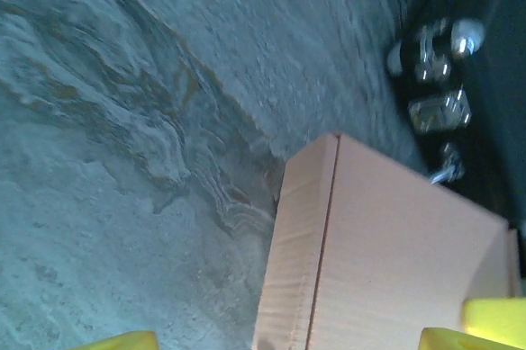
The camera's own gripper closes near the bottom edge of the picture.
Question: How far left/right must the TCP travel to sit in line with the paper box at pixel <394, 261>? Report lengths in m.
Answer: Right 0.051 meters

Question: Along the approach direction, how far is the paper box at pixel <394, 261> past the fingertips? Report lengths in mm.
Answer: ~71 millimeters

